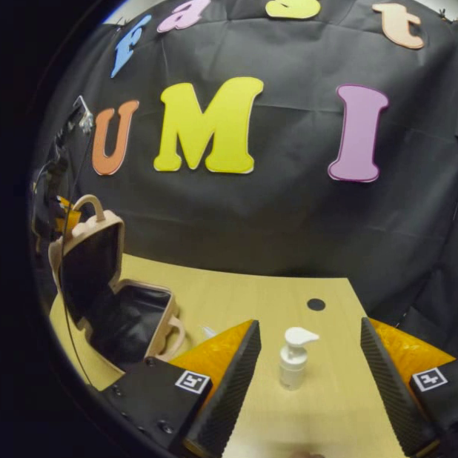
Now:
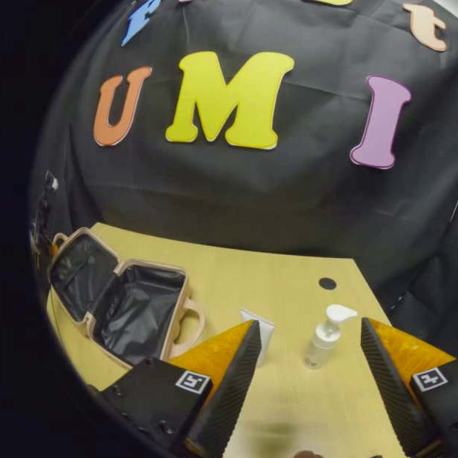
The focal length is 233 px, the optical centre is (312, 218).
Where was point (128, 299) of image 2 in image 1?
[123, 315]
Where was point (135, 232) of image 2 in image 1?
[131, 255]
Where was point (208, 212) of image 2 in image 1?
[198, 236]
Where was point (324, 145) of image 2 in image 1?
[300, 164]
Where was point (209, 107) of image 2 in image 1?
[189, 136]
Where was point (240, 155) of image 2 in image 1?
[221, 180]
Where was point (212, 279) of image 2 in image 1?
[202, 302]
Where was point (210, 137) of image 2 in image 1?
[192, 165]
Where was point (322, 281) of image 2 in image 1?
[310, 302]
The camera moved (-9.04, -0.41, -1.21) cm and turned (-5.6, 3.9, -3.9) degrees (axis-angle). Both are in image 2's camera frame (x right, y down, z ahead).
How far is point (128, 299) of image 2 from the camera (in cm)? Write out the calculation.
Match in image 1: (123, 315)
Lens distortion: too large to triangulate
Depth by eye ≈ 38.5 cm
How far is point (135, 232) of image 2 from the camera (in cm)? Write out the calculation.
Match in image 1: (131, 255)
Lens distortion: too large to triangulate
Depth by eye ≈ 62.1 cm
